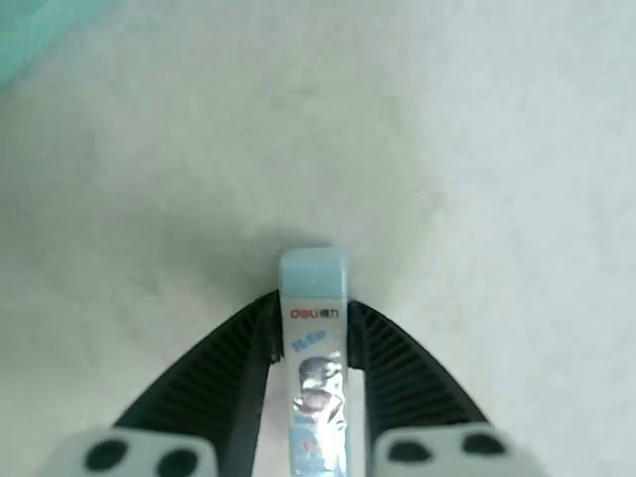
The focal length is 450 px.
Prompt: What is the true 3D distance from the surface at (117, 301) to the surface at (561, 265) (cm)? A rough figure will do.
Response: 14

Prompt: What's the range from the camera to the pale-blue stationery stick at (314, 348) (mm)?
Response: 123

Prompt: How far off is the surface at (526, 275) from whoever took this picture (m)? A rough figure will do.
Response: 0.14

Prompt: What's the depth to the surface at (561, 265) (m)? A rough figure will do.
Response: 0.14

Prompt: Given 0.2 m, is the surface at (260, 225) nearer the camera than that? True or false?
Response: true

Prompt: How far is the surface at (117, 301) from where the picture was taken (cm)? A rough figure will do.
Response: 14

